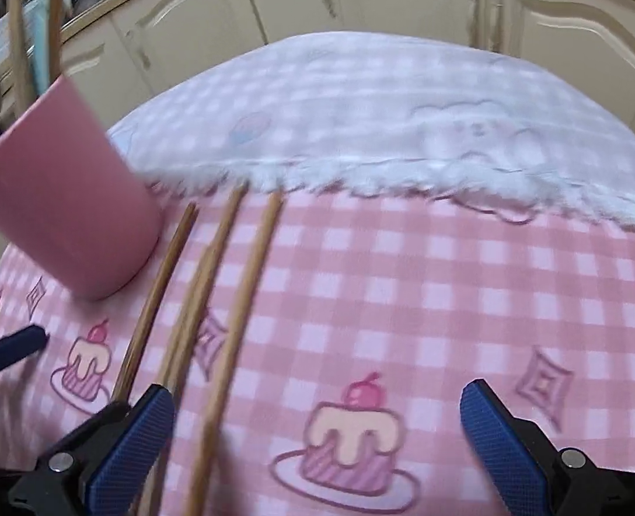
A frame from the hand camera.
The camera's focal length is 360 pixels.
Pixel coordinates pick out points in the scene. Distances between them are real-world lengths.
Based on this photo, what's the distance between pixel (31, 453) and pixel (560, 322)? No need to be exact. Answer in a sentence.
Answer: The actual distance between pixel (31, 453) and pixel (560, 322) is close to 0.28 metres.
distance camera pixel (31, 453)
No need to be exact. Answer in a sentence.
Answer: From where the picture was taken, pixel (31, 453) is about 0.13 metres away.
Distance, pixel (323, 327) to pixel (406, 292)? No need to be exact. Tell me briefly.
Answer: As the crow flies, pixel (323, 327) to pixel (406, 292) is 0.04 metres.
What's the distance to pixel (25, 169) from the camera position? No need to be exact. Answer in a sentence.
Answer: Relative to the camera, pixel (25, 169) sits at a depth of 0.11 metres.
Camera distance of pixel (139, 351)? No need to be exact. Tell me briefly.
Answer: Pixel (139, 351) is at a depth of 0.16 metres.
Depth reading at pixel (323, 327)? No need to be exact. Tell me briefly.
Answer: The image puts pixel (323, 327) at a depth of 0.15 metres.
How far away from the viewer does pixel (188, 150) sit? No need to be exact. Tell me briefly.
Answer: In camera coordinates, pixel (188, 150) has a depth of 0.23 metres.
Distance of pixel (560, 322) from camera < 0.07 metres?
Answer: no
